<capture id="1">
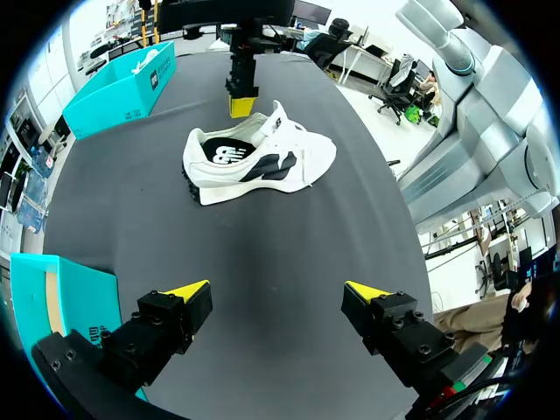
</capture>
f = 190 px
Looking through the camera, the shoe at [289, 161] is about 292 millimetres away.
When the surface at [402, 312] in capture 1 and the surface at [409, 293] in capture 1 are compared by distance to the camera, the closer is the surface at [402, 312] in capture 1.
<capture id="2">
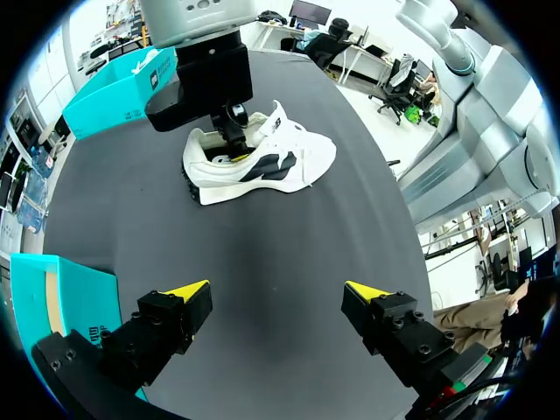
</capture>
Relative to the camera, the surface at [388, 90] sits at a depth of 1944 millimetres.
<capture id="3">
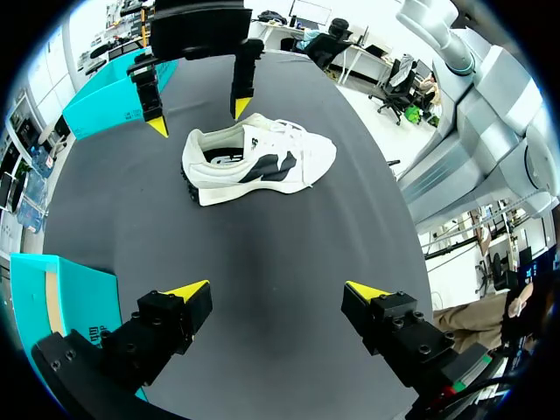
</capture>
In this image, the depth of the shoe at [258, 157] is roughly 254 millimetres.
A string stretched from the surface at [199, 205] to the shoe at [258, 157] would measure 131 millimetres.
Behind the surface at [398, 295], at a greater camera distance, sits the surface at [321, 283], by 212 millimetres.
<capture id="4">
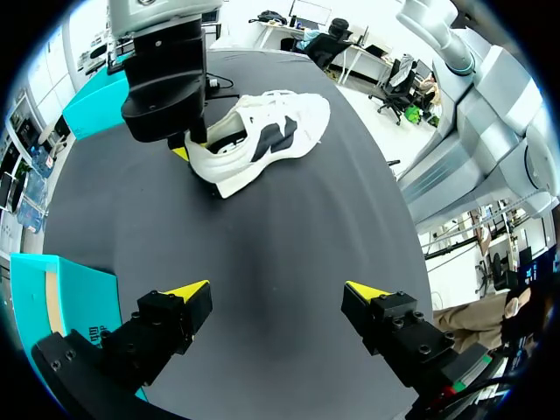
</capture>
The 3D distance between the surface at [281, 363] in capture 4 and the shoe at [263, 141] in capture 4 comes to 342 millimetres.
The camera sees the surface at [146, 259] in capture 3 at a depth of 236 millimetres.
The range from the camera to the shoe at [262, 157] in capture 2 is 260 millimetres.
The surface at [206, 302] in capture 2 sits 90 millimetres from the camera.
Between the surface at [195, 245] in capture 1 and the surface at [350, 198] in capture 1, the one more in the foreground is the surface at [195, 245] in capture 1.
